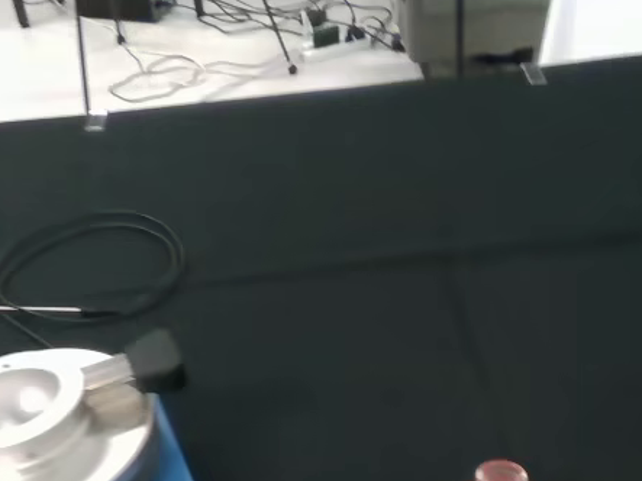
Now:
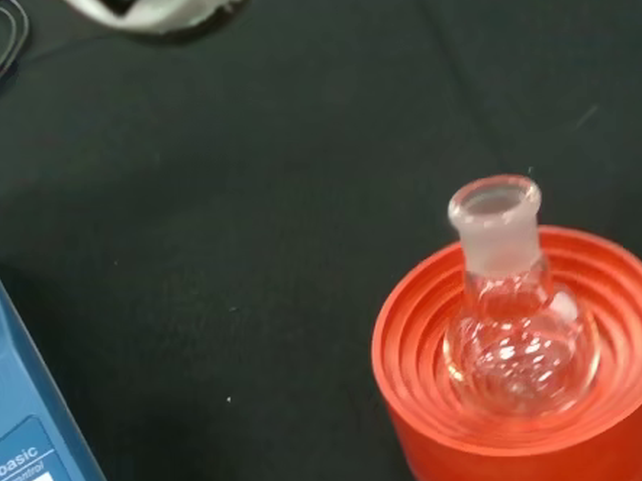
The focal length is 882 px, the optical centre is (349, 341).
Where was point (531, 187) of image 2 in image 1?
[522, 472]
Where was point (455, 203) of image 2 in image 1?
[480, 471]
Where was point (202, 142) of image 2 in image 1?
[302, 373]
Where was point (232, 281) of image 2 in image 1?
[315, 475]
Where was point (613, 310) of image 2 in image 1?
out of view
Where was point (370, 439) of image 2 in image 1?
out of view
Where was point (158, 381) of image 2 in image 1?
out of view
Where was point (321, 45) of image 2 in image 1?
[389, 321]
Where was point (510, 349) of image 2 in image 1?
out of view
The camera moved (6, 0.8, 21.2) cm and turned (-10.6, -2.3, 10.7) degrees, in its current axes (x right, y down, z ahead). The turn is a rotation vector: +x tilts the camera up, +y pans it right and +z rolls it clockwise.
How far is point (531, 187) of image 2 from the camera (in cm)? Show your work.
Same point in image 1: (522, 472)
Lens distortion: small
With the camera's turn undone = (522, 472) rotated by (10.6, 2.3, -10.7) degrees = (564, 272)
Disparity in y = 272 - 187 = 85 px
Pixels from centre = 272 - 341 = -69 px
Depth = (focal length · move down - pixels from centre · move ahead) / disparity = (882 · 0.8 - (-69) · 21.2) / 85 = (705.6 - (-1462.8)) / 85 = 2168.4 / 85 = 25.5 cm
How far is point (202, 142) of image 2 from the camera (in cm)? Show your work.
Same point in image 1: (302, 373)
Lens distortion: small
With the camera's turn undone = (302, 373) rotated by (10.6, 2.3, -10.7) degrees = (329, 215)
Disparity in x = 329 - 202 = 127 px
Pixels from centre = 329 - 349 = -20 px
Depth = (focal length · move right - pixels from centre · move ahead) / disparity = (882 · 6 - (-20) · 21.2) / 127 = (5292 - (-424)) / 127 = 5716 / 127 = 45.0 cm
